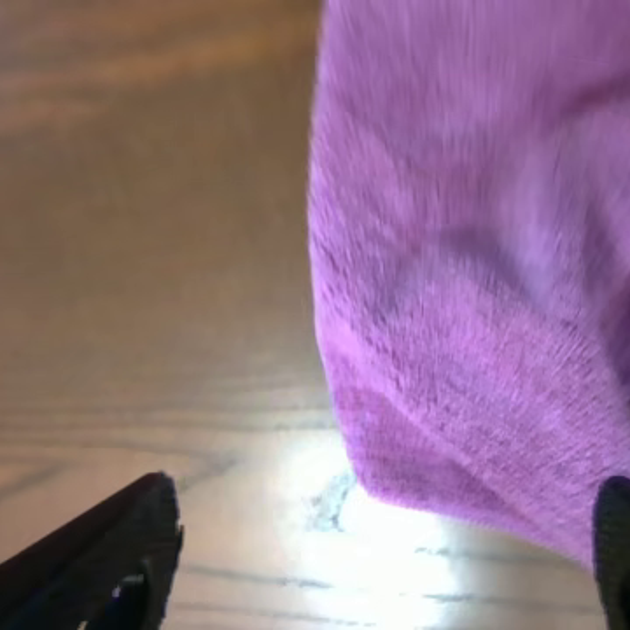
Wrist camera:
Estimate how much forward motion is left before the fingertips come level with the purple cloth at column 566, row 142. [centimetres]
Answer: 13.4
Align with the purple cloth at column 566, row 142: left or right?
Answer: right
